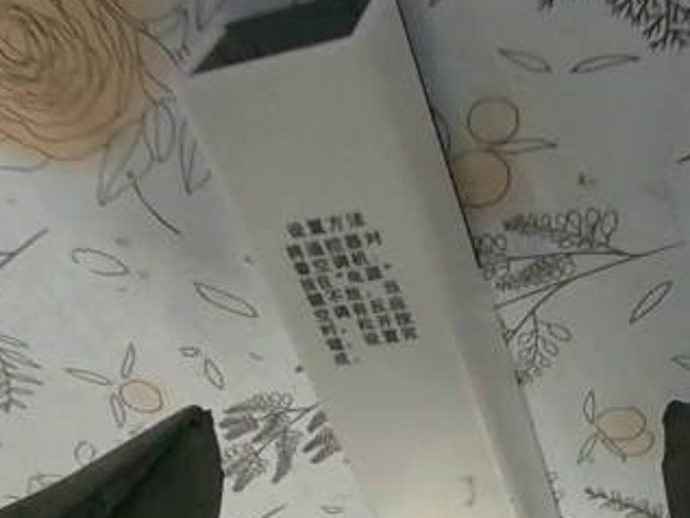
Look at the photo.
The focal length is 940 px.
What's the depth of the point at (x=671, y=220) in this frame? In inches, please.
6.1
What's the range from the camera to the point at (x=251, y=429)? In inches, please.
7.9
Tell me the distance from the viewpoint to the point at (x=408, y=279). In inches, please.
5.5
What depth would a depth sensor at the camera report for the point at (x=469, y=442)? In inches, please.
6.2
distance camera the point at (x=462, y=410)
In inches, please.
6.0
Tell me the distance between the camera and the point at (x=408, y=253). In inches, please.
5.4
